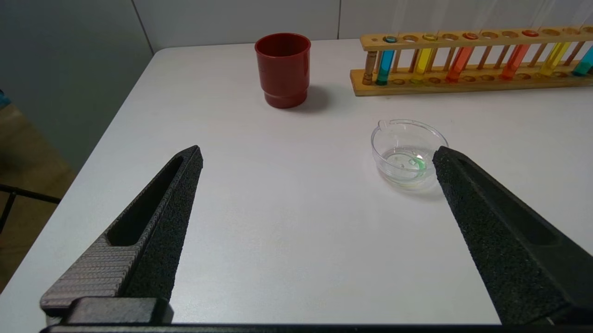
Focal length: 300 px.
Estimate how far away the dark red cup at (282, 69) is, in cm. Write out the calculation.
Real size ≈ 11.5 cm
Edge pixels: (282, 33), (282, 107)
Size in the image = 107 - 33 = 74 px
Distance = focal length · real size / size in the image = 300 · 11.5 / 74 = 46.6 cm
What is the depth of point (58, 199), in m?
1.227
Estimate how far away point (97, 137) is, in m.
0.865
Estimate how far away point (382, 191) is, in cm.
35.3
